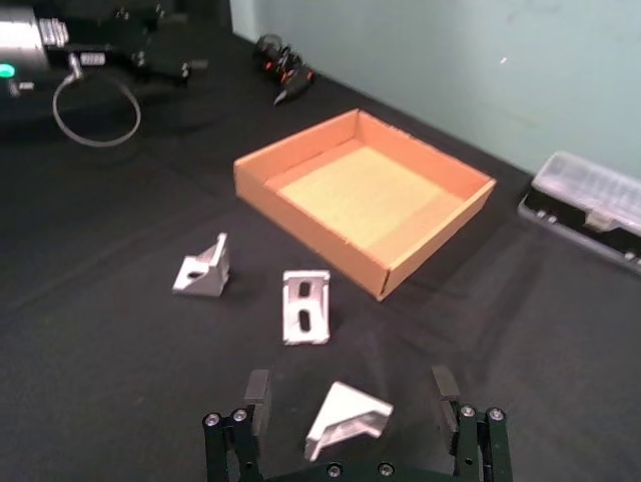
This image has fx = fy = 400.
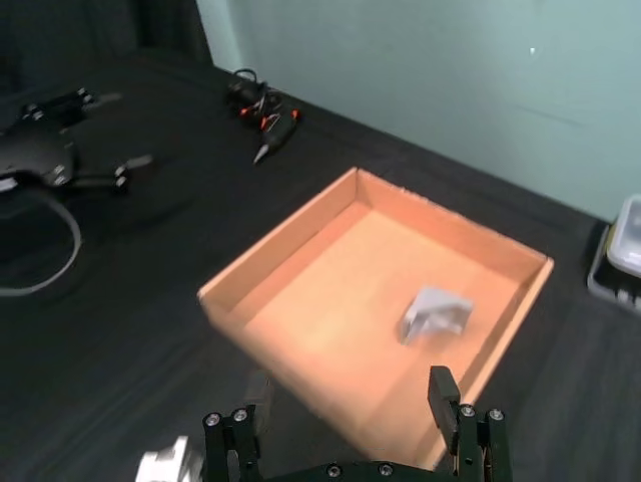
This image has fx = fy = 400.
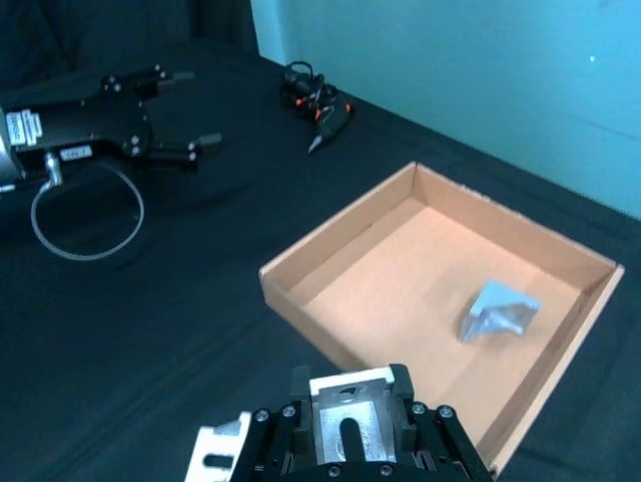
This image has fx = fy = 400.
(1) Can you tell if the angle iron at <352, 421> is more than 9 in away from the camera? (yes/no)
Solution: No.
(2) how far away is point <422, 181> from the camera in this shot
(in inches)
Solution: Looks like 15.8 in.
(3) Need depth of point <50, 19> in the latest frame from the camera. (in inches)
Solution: The camera is 27.2 in from point <50, 19> in the latest frame.
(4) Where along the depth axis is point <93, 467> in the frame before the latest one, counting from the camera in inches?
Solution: It's roughly 10.1 in from the lens.
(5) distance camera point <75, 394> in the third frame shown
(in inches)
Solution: About 10.9 in.
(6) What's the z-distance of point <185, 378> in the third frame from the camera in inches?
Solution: I'd estimate 11.3 in.
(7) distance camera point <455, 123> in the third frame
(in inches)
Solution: I'd say 31.6 in.
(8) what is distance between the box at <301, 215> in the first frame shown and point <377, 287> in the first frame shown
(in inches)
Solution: I get 3.8 in.
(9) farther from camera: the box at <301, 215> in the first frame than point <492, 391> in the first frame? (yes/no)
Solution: Yes.
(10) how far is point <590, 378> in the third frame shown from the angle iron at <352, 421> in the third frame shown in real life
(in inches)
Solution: Straight line: 9.0 in.
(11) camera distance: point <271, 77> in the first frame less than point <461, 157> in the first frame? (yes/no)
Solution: No.
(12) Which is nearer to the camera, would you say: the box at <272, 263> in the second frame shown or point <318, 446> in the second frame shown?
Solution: Point <318, 446> in the second frame shown, it seems.
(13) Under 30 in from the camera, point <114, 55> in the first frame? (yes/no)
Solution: Yes.
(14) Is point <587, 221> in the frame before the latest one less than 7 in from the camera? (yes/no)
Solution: No.
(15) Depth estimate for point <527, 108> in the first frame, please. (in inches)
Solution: 29.2 in from the camera.
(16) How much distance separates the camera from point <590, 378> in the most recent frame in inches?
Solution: Maybe 11.2 in.
